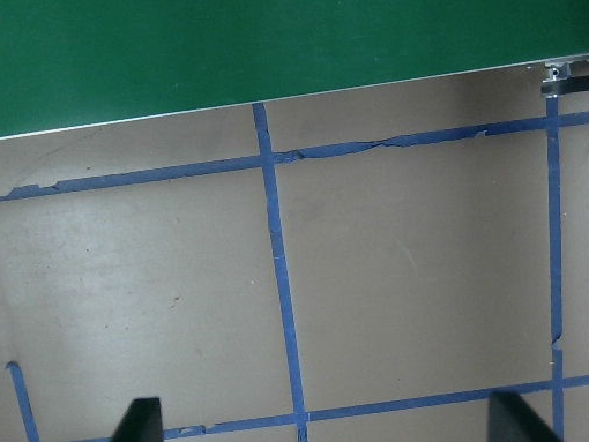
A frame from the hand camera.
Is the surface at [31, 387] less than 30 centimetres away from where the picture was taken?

no

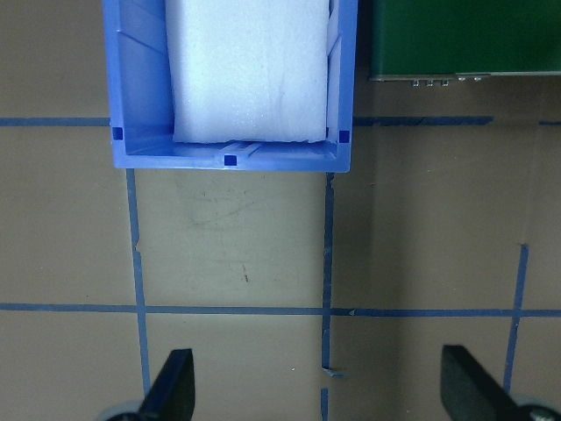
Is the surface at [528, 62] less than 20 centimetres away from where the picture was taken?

no

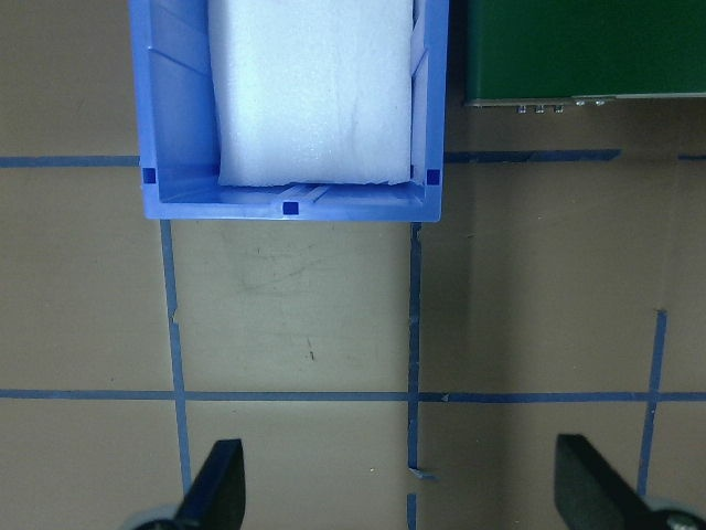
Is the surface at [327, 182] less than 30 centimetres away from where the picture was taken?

no

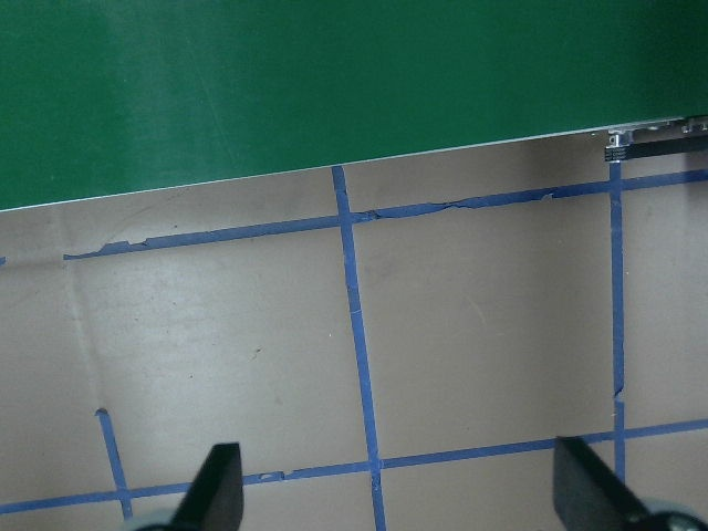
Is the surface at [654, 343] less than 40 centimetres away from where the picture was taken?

no

